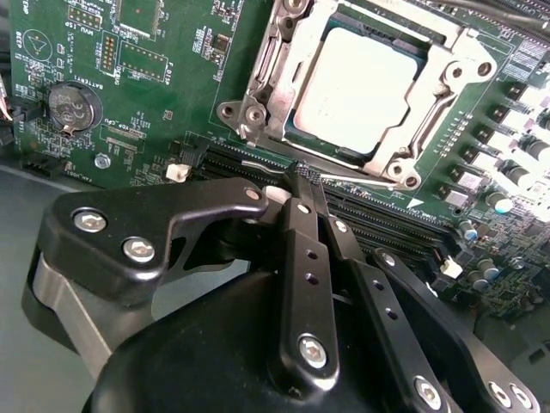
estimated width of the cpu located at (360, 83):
4.4 cm.
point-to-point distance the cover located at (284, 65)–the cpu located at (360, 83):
3.1 cm.
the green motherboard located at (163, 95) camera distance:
15.2 cm.
